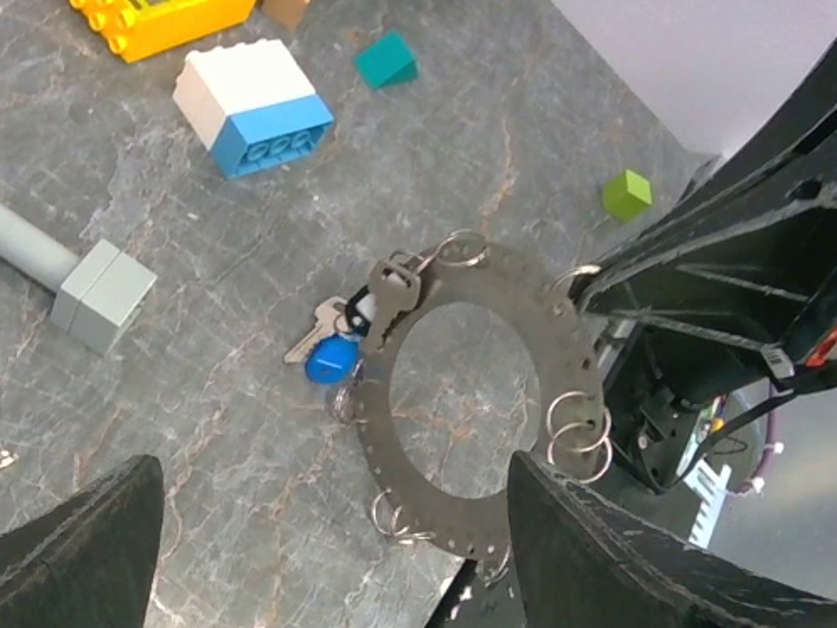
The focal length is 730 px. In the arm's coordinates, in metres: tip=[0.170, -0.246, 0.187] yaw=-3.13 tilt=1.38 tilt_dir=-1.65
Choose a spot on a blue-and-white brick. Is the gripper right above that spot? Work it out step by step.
Blue-and-white brick: pixel (253, 108)
Spot straight below the gripper: (137, 610)
Error right in the picture ≈ 0.021 m
Error up in the picture ≈ 0.251 m
Picture right, in the arm's axes = (cos(yaw), sin(yaw)) = (cos(-3.13), sin(-3.13)) = (-1.000, -0.012)
Picture up, in the arm's axes = (-sin(yaw), cos(yaw)) = (0.012, -1.000)
Move = error right × picture right + error up × picture up = 0.021 × (-1.000, -0.012) + 0.251 × (0.012, -1.000) = (-0.018, -0.251) m
Target = tip + move = (0.170, -0.246) + (-0.018, -0.251) = (0.152, -0.497) m
Distance to move = √((-0.018)² + (-0.251)²) = 0.252 m
Lined up (within 0.02 m)? 0.252 ≥ 0.02, so no
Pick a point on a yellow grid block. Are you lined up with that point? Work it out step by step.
Yellow grid block: pixel (154, 10)
Spot straight below the gripper: (137, 610)
Error right in the picture ≈ -0.037 m (measured in the arm's xy plane; from this camera angle, the point appears right of the landing spot)
Error up in the picture ≈ 0.298 m
Picture right, in the arm's axes = (cos(yaw), sin(yaw)) = (cos(-3.13), sin(-3.13)) = (-1.000, -0.012)
Picture up, in the arm's axes = (-sin(yaw), cos(yaw)) = (0.012, -1.000)
Move = error right × picture right + error up × picture up = -0.037 × (-1.000, -0.012) + 0.298 × (0.012, -1.000) = (0.041, -0.298) m
Target = tip + move = (0.170, -0.246) + (0.041, -0.298) = (0.211, -0.544) m
Distance to move = √(0.041² + (-0.298)²) = 0.301 m
Lined up (within 0.02 m)? 0.301 ≥ 0.02, so no
